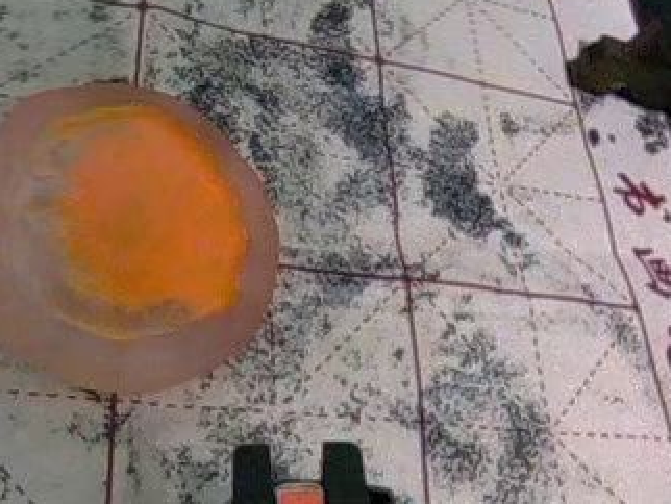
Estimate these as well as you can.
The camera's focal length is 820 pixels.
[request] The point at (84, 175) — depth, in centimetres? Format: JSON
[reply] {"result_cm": 24.8}
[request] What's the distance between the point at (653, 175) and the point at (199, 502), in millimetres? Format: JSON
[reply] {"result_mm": 250}
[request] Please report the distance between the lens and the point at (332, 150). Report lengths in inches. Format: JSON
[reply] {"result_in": 12.2}
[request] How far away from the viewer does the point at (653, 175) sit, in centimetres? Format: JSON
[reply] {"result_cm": 37.4}
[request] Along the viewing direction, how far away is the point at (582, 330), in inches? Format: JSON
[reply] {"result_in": 12.4}
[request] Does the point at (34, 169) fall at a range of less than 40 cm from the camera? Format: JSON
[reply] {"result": true}
